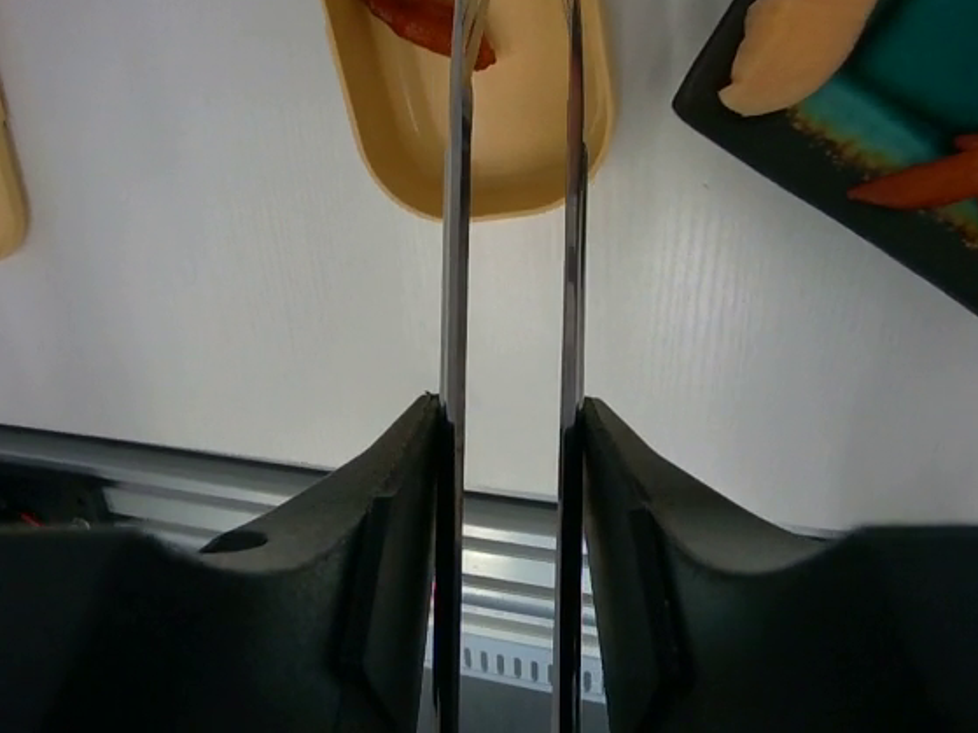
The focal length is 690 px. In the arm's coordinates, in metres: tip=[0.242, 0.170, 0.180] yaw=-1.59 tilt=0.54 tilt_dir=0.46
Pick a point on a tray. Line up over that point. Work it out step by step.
Tray: at (721, 72)
Where the gripper would land: (618, 221)
Gap right in the image: about 0.038 m
Gap up in the image: about 0.064 m
Image right, in the arm's axes = (cos(yaw), sin(yaw)) = (cos(-1.59), sin(-1.59)) = (-0.019, -1.000)
Image up, in the arm's axes = (-sin(yaw), cos(yaw)) = (1.000, -0.019)
Move = gap right * image right + gap up * image up = 0.038 * (-0.019, -1.000) + 0.064 * (1.000, -0.019) = (0.063, -0.039) m
Goal = tip + move = (0.242, 0.170) + (0.063, -0.039) = (0.305, 0.131) m
Length of the move = sqrt(0.063^2 + (-0.039)^2) = 0.074 m
Lined up already (within 0.02 m)? 0.074 >= 0.02, so no
